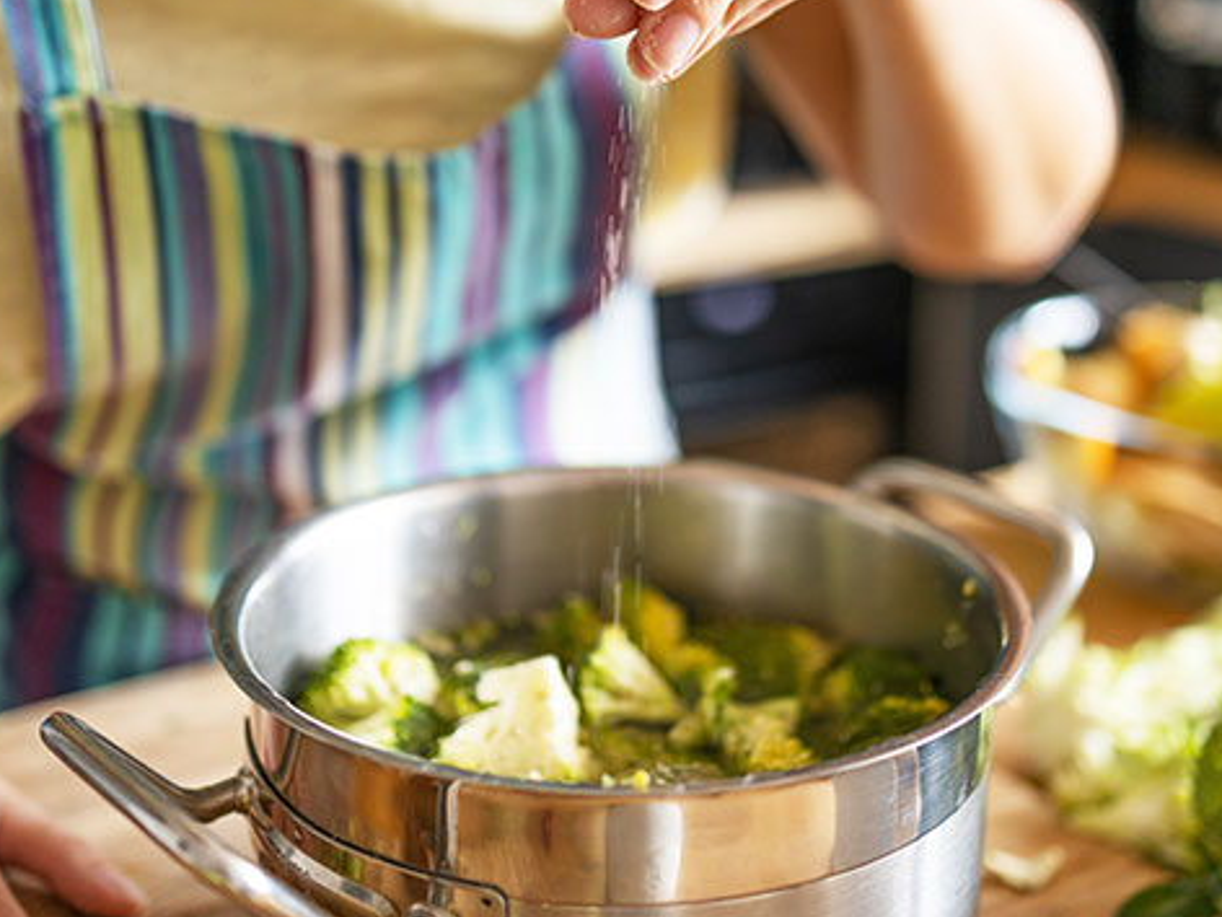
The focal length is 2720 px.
A ruler laid along the pot interior would read about 0.23 m.
Seen from the camera, the cauliflower floret at column 521, row 726 lies at a depth of 0.70 m.
The cauliflower floret at column 521, row 726 is roughly 0.04 m across.
The z-distance from the camera to the pot interior is 0.82 m.
